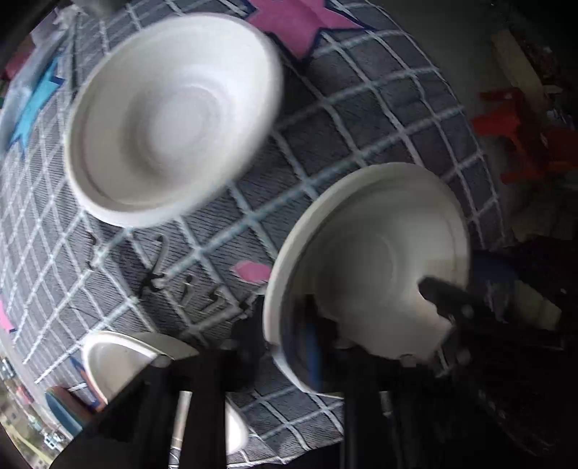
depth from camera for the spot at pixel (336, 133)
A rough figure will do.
About 12 cm from the camera.
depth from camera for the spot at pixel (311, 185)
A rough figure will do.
About 12 cm from the camera.
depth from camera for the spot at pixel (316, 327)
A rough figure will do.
About 9 cm from the camera.
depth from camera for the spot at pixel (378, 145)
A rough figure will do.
About 12 cm from the camera.
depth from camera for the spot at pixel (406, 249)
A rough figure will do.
About 13 cm from the camera.
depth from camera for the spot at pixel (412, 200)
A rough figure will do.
About 11 cm from the camera.
